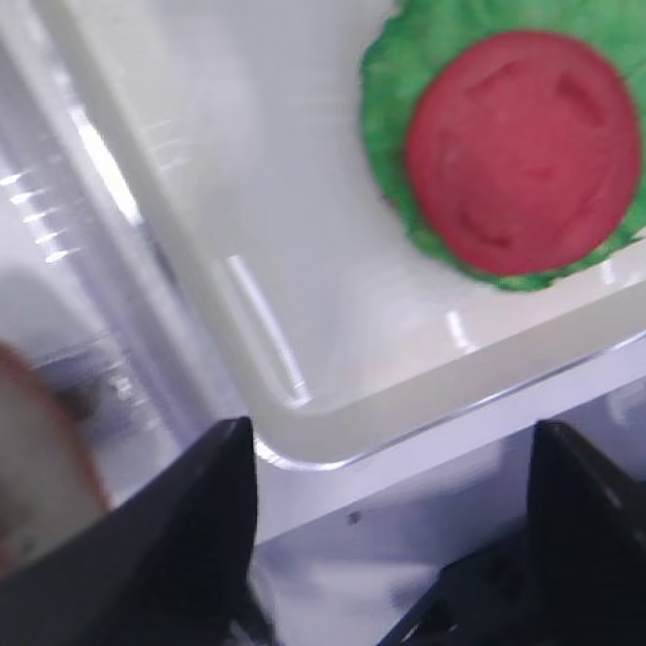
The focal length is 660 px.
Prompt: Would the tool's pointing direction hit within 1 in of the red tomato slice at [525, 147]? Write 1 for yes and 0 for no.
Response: 0

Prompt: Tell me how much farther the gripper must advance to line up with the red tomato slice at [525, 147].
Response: 4.5 in.

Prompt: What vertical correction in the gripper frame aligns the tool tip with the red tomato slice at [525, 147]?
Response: 1.4 in up.

